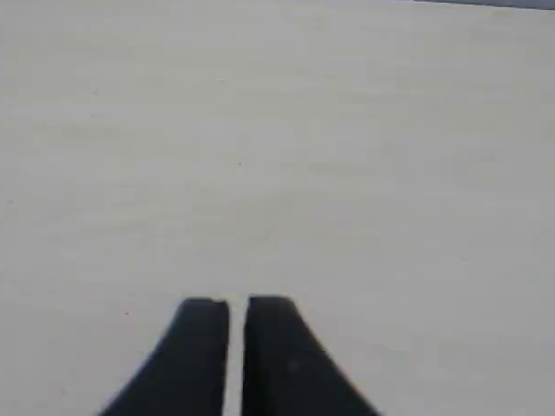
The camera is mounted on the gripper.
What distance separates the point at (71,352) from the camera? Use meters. 0.336 m
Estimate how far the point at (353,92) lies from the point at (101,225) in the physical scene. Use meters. 0.211 m
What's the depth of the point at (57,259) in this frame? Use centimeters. 38.0 cm
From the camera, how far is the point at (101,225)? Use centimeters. 40.4 cm
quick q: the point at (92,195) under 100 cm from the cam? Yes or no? yes
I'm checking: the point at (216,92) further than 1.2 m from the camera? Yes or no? no
